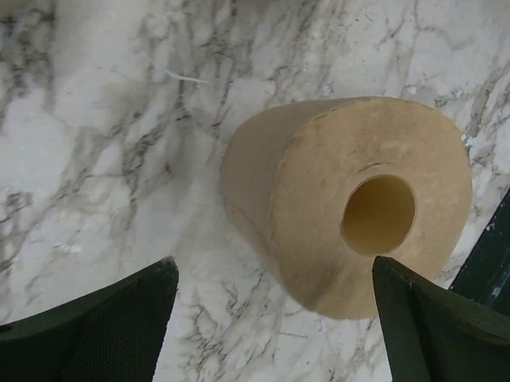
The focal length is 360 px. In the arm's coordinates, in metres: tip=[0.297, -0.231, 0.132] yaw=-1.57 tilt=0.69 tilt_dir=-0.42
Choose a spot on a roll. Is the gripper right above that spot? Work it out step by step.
Roll: at (336, 184)
Going straight down, the gripper lands at: (270, 259)
Gap right in the picture ≈ 0.030 m
Gap up in the picture ≈ 0.033 m
Picture right, in the arm's axes = (cos(yaw), sin(yaw)) = (cos(-1.57), sin(-1.57)) = (0.001, -1.000)
Picture up, in the arm's axes = (-sin(yaw), cos(yaw)) = (1.000, 0.001)
Move = gap right × picture right + gap up × picture up = 0.030 × (0.001, -1.000) + 0.033 × (1.000, 0.001) = (0.033, -0.030) m
Target = tip + move = (0.297, -0.231) + (0.033, -0.030) = (0.330, -0.261) m
Length of the move = √(0.033² + (-0.030)²) = 0.045 m
Lined up (within 0.02 m)? 0.045 ≥ 0.02, so no
